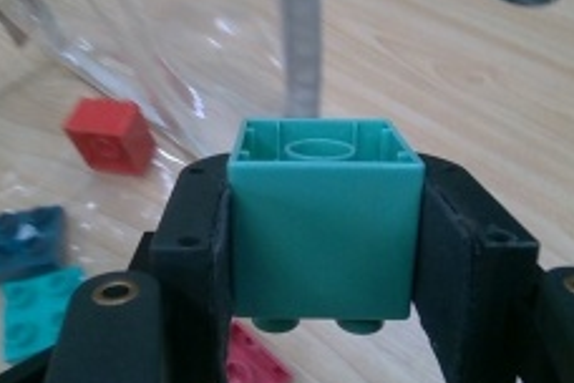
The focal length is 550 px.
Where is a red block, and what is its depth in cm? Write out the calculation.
Location: (106, 127)
Endpoints: (66, 130), (153, 141)
Span in the image = √((153 − 66)² + (141 − 130)²) = 88 px
Actual span ≈ 4.0 cm
Distance from the camera = focal length × actual span ÷ span in the image = 550 × 4.0 ÷ 88 = 25.0 cm
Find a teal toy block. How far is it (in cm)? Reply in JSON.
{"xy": [326, 175], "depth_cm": 8.8}
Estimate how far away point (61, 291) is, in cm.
21.2
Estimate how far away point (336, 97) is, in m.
0.296
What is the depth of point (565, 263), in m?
0.234
